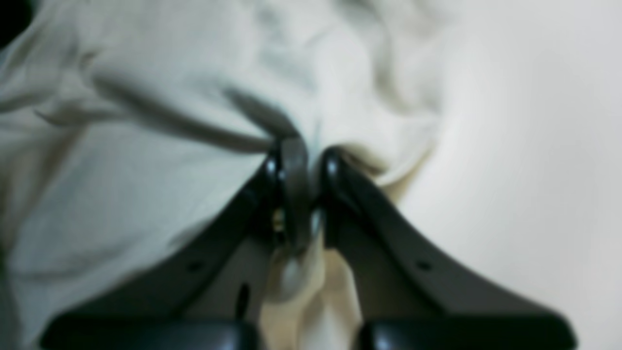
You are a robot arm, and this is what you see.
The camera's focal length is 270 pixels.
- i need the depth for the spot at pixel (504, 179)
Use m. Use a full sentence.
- Along the camera's viewing axis, the spot at pixel (504, 179) is 0.155 m out.
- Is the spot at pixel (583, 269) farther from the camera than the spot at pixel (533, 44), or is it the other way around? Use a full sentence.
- Given the spot at pixel (583, 269) and the spot at pixel (533, 44), the farther one from the lens is the spot at pixel (533, 44).
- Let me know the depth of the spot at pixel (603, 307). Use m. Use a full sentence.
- The z-distance from the camera to the spot at pixel (603, 307) is 0.137 m.
